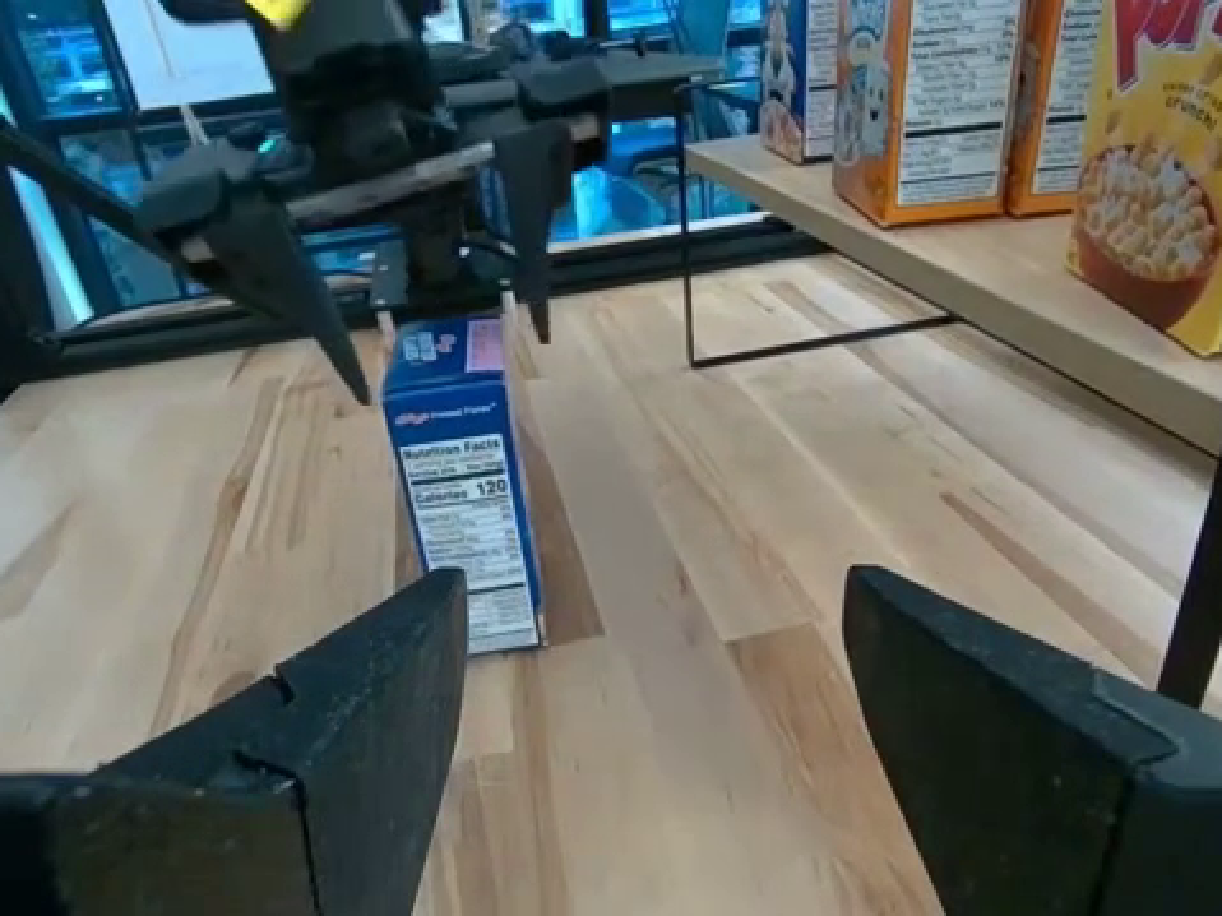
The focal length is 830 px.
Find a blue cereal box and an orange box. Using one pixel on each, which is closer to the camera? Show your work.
Blue cereal box: at (812, 47), depth ≈ 38.6 cm
Orange box: at (924, 47), depth ≈ 26.4 cm
Depths: 26.4 < 38.6
Answer: orange box
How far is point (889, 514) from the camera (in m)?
0.400
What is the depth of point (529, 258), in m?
0.313
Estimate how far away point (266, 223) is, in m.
0.296
